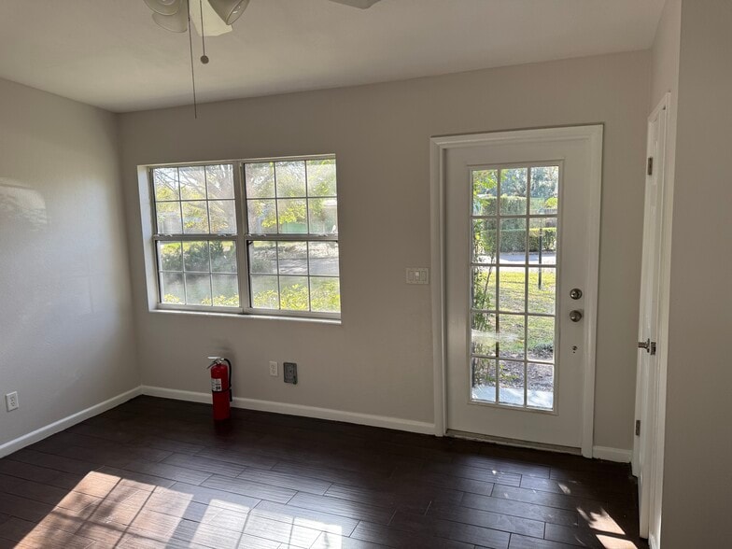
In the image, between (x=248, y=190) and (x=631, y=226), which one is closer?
(x=631, y=226)

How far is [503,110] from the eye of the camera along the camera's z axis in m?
2.96

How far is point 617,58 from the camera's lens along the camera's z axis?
2.69 metres

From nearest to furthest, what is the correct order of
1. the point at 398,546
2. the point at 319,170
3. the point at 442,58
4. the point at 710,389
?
the point at 710,389
the point at 398,546
the point at 442,58
the point at 319,170

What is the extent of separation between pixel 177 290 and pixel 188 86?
1.73 meters

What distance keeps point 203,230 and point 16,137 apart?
1.36m

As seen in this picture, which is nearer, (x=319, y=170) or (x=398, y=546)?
(x=398, y=546)

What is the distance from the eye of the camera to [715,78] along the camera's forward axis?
5.51 ft

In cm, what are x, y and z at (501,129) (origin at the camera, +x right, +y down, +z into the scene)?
(83, -89, 296)

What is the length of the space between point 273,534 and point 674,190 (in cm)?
230

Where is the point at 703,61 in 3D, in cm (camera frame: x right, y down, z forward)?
(118, -74, 169)

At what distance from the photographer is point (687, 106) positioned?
1.72m

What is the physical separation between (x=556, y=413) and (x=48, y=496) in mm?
3054

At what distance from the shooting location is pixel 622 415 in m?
2.91

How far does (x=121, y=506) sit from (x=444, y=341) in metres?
2.13

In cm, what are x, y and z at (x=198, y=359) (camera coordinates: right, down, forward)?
(-140, 71, 404)

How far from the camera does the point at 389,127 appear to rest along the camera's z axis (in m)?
3.23

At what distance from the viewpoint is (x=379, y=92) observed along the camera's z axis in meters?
3.22

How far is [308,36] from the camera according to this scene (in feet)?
7.95

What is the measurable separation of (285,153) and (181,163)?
983 mm

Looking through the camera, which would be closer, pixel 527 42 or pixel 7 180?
pixel 527 42

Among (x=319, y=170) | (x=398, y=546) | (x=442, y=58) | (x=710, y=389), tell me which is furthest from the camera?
(x=319, y=170)

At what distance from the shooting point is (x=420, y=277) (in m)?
3.27
